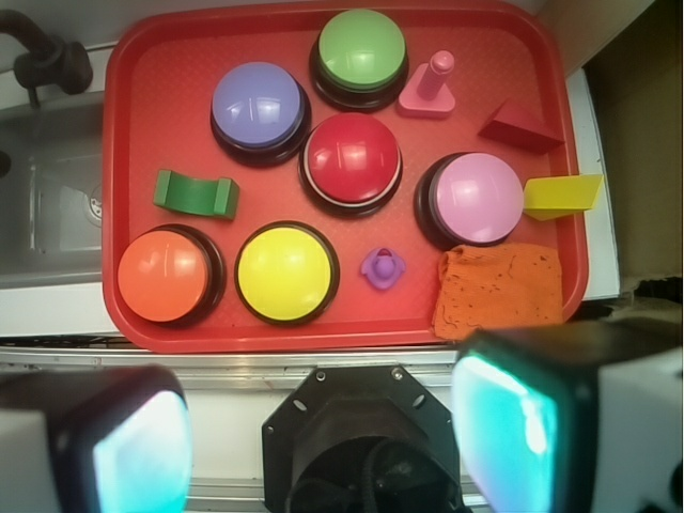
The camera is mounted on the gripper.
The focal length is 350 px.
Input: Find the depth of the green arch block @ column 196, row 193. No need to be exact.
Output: The camera is 28 centimetres from the green arch block @ column 196, row 193.
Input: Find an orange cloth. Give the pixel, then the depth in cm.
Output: column 500, row 290, 27 centimetres
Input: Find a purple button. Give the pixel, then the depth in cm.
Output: column 257, row 105, 27 centimetres
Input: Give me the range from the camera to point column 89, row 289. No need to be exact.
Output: Somewhere near 29 centimetres.
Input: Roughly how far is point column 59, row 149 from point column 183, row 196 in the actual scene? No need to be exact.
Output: 14 centimetres
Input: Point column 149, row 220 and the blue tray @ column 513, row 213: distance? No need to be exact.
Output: The camera can't see the blue tray from here.
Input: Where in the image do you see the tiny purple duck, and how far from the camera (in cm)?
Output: column 383, row 267, 28 centimetres
